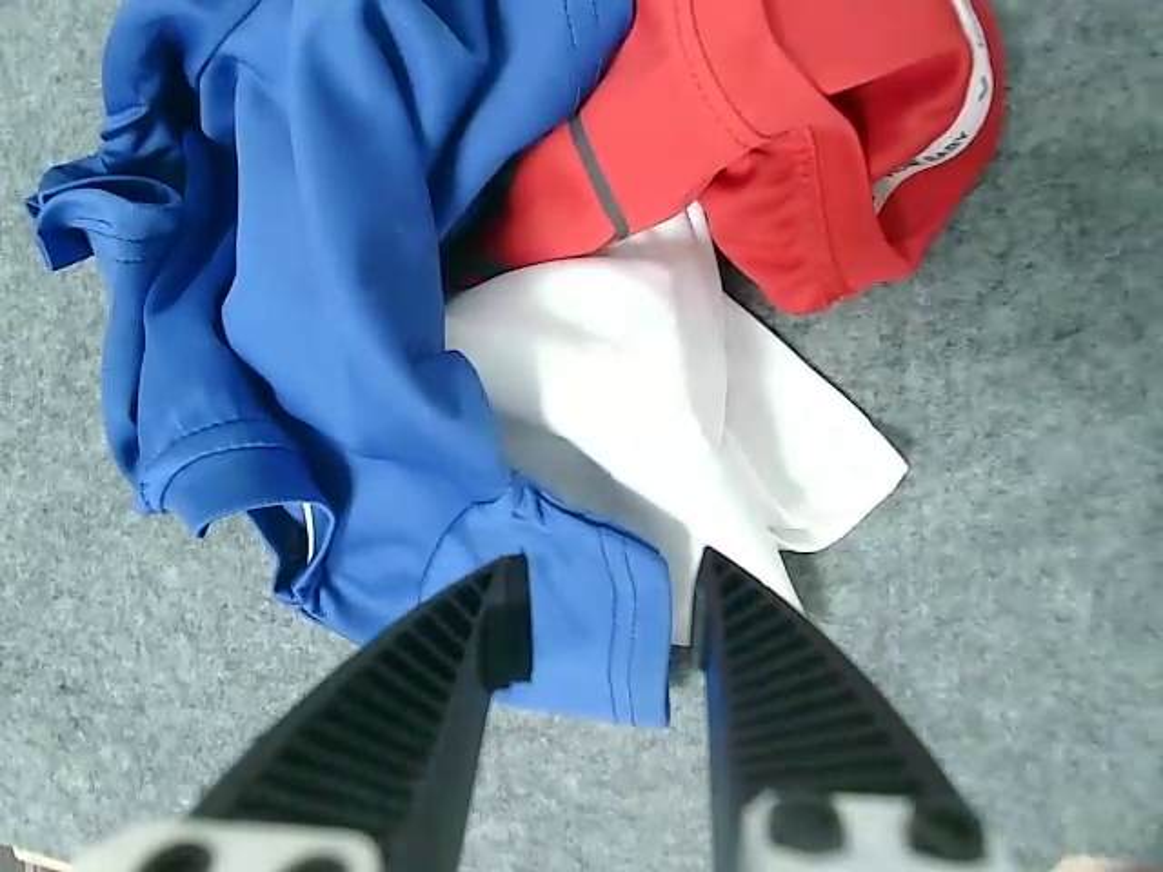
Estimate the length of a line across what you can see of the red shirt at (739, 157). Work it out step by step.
Real size ≈ 12.4 cm
Endpoints: (522, 157), (991, 157)
Size in the image = 991 − 522 = 469 px
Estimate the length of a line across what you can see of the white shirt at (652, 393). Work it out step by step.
Real size ≈ 10.9 cm
Endpoints: (544, 263), (781, 549)
Size in the image = √((781 − 544)² + (549 − 263)²) = 371 px
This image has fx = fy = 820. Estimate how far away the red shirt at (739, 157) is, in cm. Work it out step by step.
Depth = focal length × real size ÷ size in the image = 820 × 12.4 ÷ 469 = 21.7 cm
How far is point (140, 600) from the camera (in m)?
0.336
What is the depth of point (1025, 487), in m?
0.236
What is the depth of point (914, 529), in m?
0.246
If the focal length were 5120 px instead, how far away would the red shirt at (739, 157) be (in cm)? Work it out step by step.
Depth = focal length × real size ÷ size in the image = 5120 × 12.4 ÷ 469 = 135.4 cm
